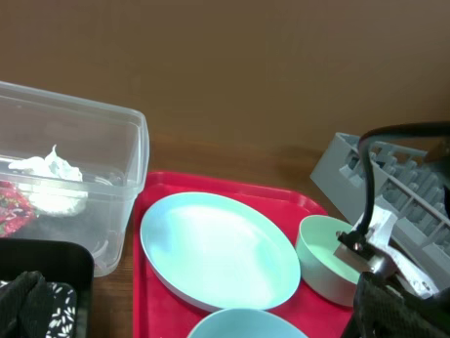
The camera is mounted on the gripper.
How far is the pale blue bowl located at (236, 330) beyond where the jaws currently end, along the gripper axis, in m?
approximately 0.101 meters
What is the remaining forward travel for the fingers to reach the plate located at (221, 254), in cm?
approximately 22.0 centimeters
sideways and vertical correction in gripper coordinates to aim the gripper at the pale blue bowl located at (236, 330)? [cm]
2.7 centimeters right and 14.9 centimeters down
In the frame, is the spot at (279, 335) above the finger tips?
no
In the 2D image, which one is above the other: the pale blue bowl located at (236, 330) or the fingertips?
the fingertips
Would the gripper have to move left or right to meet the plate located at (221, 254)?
right
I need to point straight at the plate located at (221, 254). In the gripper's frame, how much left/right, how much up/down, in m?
0.020 meters right and 0.171 meters down
